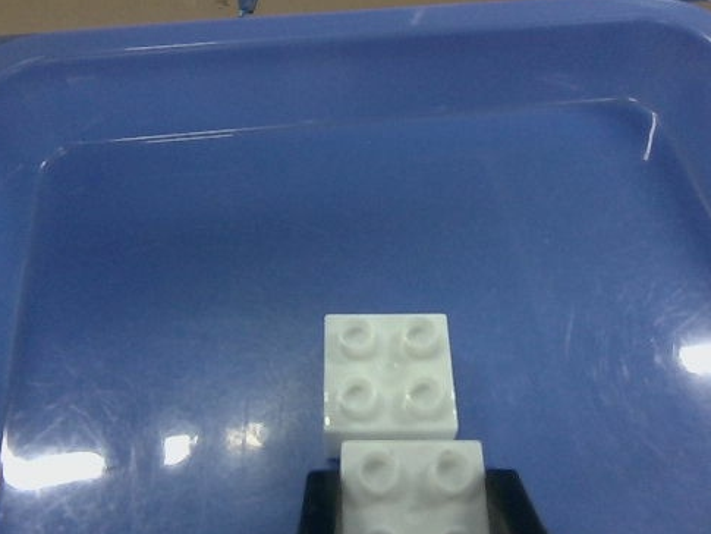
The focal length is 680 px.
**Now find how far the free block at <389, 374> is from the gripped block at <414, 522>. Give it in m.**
approximately 0.037 metres

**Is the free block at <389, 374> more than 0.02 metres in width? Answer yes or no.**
yes

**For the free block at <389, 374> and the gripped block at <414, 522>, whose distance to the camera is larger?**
the free block

